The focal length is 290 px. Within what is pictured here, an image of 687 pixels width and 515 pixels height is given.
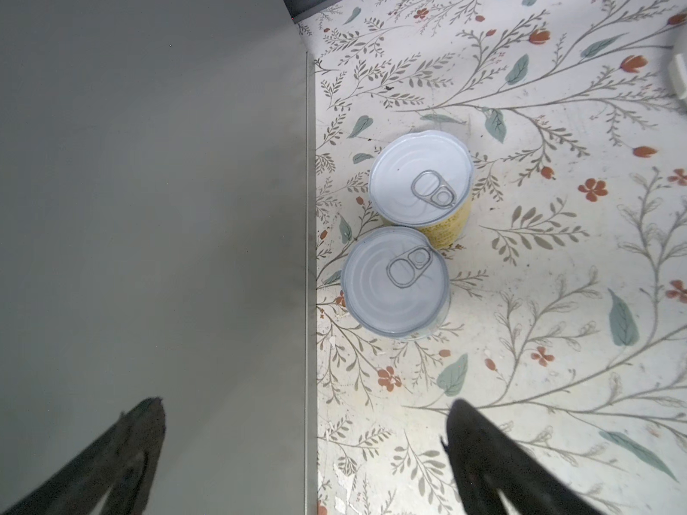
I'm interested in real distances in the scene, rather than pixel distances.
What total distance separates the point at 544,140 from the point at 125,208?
312 millimetres

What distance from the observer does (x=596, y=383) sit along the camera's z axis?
21.6 cm

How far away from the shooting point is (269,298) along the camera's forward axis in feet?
0.735

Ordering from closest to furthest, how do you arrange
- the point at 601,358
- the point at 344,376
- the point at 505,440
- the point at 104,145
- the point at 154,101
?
the point at 505,440, the point at 104,145, the point at 154,101, the point at 601,358, the point at 344,376

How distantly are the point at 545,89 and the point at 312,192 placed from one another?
0.745 ft

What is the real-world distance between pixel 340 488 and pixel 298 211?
0.229 meters

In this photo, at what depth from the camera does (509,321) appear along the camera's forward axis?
0.785ft

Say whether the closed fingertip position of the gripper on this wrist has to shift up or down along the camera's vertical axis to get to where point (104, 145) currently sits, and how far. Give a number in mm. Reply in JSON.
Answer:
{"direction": "up", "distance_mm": 93}

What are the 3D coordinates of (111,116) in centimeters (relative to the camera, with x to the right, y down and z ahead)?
(-10.2, -5.9, 11.3)

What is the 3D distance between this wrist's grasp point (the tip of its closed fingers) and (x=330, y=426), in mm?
187

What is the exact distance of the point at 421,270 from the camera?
8.26 inches

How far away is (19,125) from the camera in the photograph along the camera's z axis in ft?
0.268

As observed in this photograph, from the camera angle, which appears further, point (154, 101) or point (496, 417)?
point (496, 417)

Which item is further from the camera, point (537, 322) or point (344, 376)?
point (344, 376)

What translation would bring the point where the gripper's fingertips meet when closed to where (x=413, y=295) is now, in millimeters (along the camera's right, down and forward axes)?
(60, -24, 112)

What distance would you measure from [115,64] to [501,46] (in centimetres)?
33.4

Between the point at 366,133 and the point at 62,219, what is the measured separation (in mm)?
290

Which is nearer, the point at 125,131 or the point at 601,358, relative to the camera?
the point at 125,131

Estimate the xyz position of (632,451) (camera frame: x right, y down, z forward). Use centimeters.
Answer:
(17.2, 10.9, 20.3)

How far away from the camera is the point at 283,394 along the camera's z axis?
0.227 metres

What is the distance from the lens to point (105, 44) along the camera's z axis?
0.369 ft

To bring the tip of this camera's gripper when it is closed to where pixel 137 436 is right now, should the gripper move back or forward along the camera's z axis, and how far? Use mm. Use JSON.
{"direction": "back", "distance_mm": 21}

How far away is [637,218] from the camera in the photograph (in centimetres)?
23.3

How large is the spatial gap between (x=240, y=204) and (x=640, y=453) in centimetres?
29.0

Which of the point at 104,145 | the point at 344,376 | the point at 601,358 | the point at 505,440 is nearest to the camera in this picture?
the point at 505,440

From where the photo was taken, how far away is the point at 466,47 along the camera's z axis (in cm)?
31.4

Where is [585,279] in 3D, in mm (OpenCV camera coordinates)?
(170, 14, 233)
